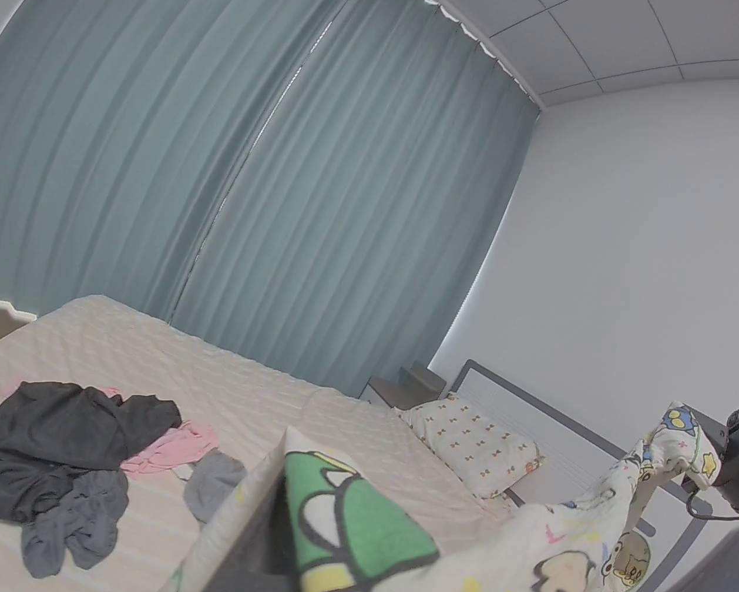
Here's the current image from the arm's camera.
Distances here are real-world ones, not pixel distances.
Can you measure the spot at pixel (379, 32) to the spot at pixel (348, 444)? Roughly 84.7 inches
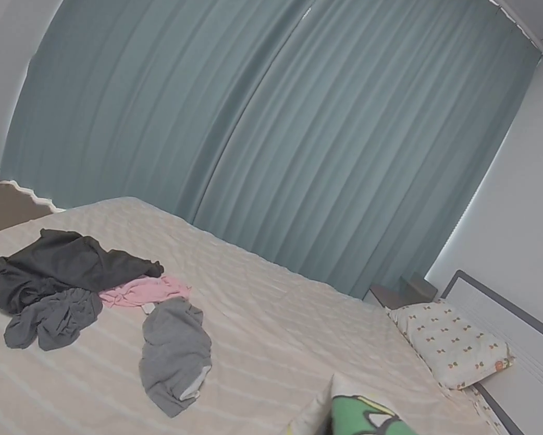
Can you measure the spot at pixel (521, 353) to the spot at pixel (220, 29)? Roughly 93.8 inches
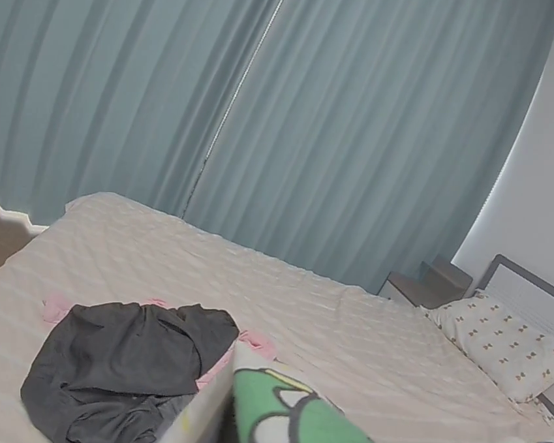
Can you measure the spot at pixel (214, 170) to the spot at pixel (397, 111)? Roughly 39.0 inches
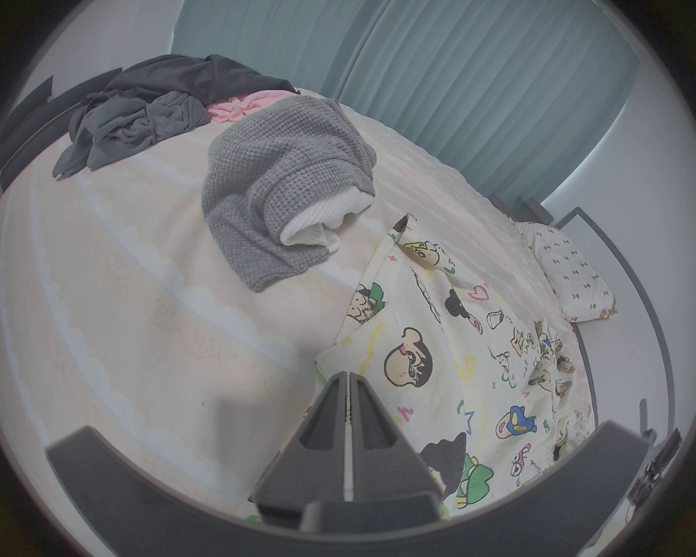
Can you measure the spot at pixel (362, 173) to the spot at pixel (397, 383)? Roughly 7.1 inches
